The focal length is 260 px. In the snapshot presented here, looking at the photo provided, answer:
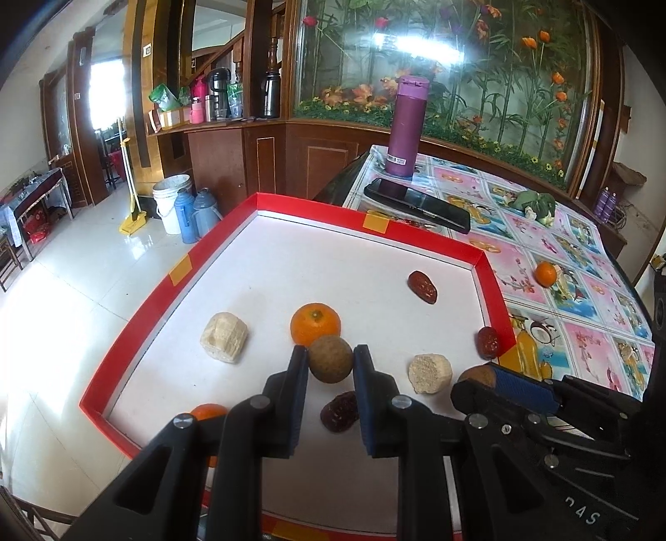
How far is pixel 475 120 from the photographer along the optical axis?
1.005m

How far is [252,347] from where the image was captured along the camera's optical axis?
0.158 m

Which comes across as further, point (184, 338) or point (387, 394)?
point (184, 338)

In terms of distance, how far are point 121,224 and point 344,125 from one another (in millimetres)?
2045

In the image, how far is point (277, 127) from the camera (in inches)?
47.49

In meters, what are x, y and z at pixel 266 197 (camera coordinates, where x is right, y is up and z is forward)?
(-0.068, 0.098, 0.262)

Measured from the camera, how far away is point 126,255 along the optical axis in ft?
4.577

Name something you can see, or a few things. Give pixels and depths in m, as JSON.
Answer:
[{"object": "whole orange", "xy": [315, 325], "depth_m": 0.145}, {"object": "purple flask", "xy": [406, 125], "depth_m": 0.410}, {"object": "brown round fruit", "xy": [330, 359], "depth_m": 0.111}, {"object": "pale peeled chunk", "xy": [224, 337], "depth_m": 0.137}, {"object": "dark phone", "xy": [416, 204], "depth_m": 0.350}, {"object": "dark red date", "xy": [339, 411], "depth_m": 0.122}]

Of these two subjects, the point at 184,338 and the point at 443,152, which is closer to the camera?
the point at 184,338

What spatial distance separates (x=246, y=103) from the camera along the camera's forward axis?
1142 millimetres

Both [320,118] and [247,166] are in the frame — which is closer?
[320,118]

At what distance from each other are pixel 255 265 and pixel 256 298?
0.128 ft

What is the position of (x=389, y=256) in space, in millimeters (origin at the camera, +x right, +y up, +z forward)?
(61, 30, 251)

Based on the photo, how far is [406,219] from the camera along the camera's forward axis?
340 mm

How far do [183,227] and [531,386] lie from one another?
68.86 inches

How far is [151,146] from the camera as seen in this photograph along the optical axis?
1341mm

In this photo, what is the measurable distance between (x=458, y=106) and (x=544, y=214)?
1.010 m

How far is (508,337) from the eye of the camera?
164 mm
